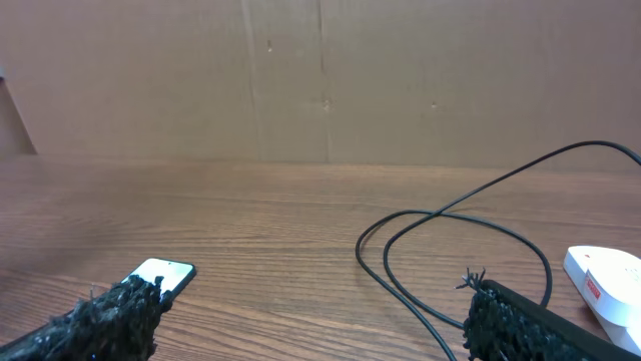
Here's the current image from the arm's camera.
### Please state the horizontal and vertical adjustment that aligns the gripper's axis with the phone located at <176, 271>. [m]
Move the gripper 0.17 meters to the left and 0.18 meters down.

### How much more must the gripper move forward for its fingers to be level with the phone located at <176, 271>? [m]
I'd say 0.23 meters.

